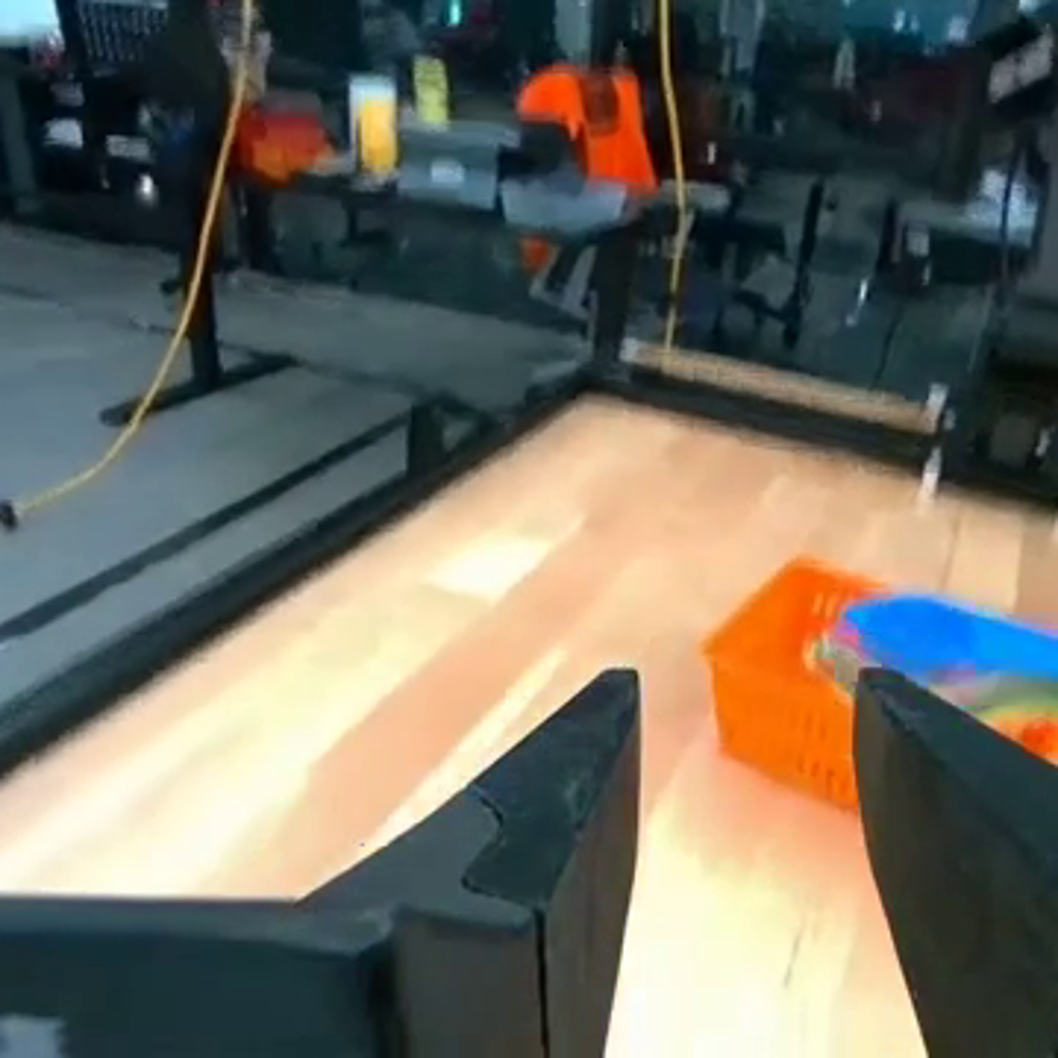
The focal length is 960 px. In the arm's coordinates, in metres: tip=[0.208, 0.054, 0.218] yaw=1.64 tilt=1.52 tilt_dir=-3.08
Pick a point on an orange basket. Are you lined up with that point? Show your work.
Orange basket: pixel (780, 703)
Where the gripper would land if it went straight down: below the picture
Error right in the picture ≈ 0.066 m
Error up in the picture ≈ 0.257 m
Picture right, in the arm's axes = (cos(yaw), sin(yaw)) = (cos(1.64), sin(1.64)) = (-0.069, 0.998)
Picture up, in the arm's axes = (-sin(yaw), cos(yaw)) = (-0.998, -0.069)
Move = error right × picture right + error up × picture up = 0.066 × (-0.069, 0.998) + 0.257 × (-0.998, -0.069) = (-0.261, 0.048) m
Goal = tip + move = (0.208, 0.054) + (-0.261, 0.048) = (-0.053, 0.102) m
Length of the move = √((-0.261)² + 0.048²) = 0.265 m
Lined up (within 0.02 m)? 0.265 ≥ 0.02, so no
